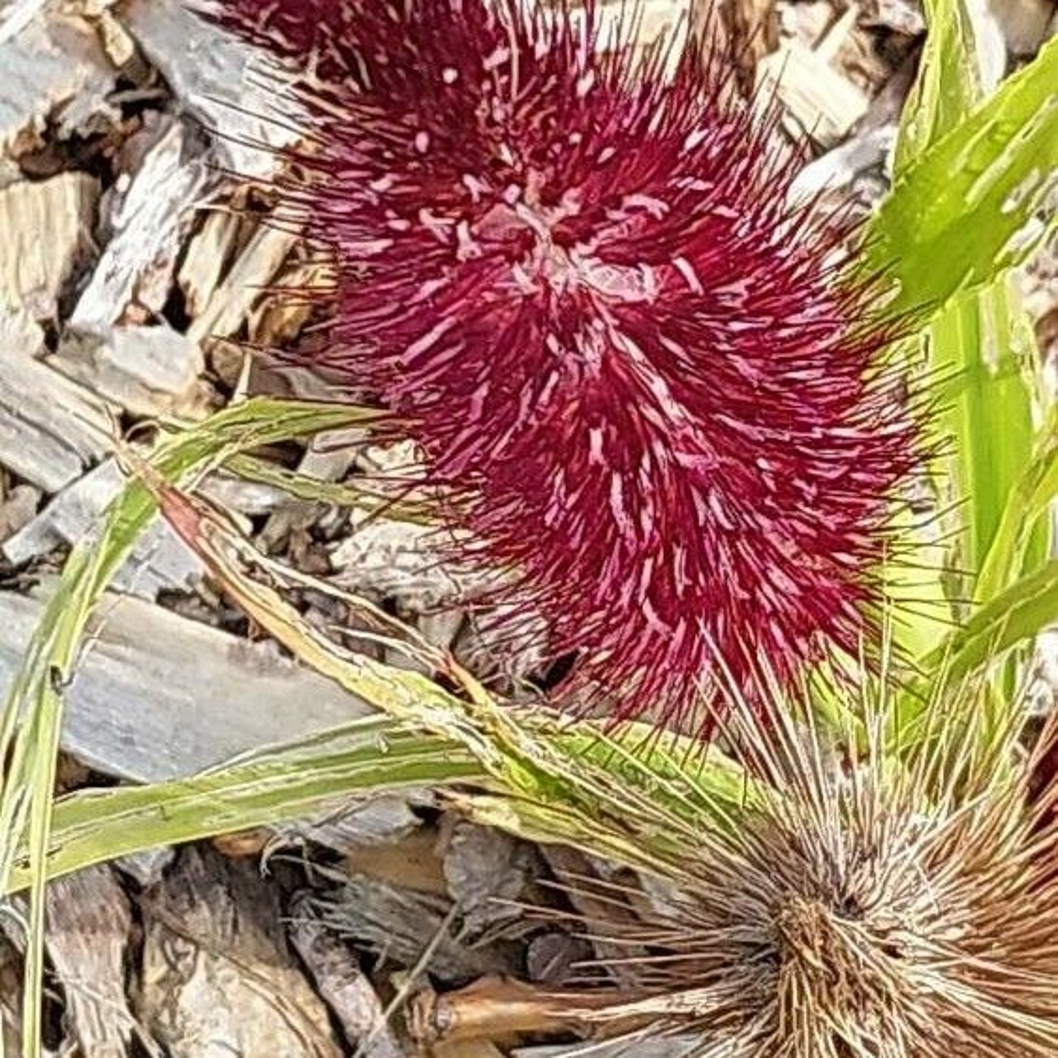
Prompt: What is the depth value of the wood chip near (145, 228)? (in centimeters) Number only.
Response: 29.8

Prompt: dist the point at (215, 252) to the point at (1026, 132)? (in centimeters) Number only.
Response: 8.6

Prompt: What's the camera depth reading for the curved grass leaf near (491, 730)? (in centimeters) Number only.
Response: 25.3

